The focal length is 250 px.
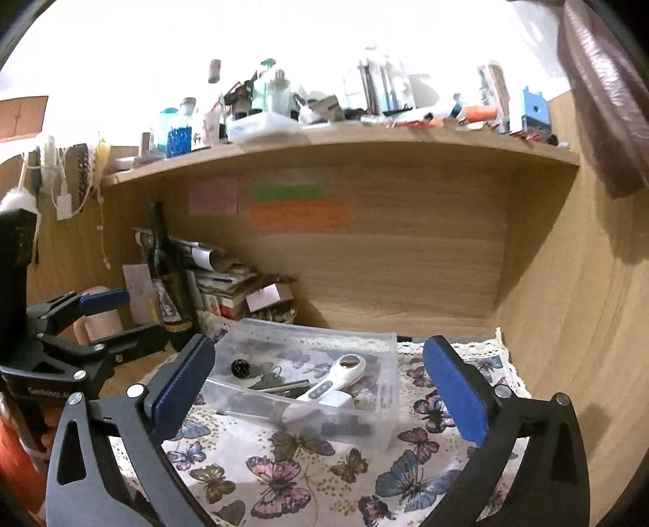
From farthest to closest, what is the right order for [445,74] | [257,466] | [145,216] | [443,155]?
[145,216] → [445,74] → [443,155] → [257,466]

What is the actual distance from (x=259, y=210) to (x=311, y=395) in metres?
0.37

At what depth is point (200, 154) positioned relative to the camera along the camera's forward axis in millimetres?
263

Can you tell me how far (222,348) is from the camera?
35.5 cm

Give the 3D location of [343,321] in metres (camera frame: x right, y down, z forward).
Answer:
(0.054, 0.112, 0.524)

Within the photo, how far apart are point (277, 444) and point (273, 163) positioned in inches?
16.03

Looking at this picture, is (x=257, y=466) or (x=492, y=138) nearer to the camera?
(x=492, y=138)

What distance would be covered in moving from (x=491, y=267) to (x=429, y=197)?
7.26 inches

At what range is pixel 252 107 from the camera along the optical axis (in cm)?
36.8

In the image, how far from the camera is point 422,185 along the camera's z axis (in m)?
0.40

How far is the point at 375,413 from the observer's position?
0.720 feet

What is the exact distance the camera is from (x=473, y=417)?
2.39 inches

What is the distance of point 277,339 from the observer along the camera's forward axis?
1.477ft

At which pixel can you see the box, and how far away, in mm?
(381, 405), 308 mm

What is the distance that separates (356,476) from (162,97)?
927 mm

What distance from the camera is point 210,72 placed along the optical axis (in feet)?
0.88

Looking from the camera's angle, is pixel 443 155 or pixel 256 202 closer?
pixel 443 155

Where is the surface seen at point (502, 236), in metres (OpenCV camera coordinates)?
(0.350, -0.062, 0.378)
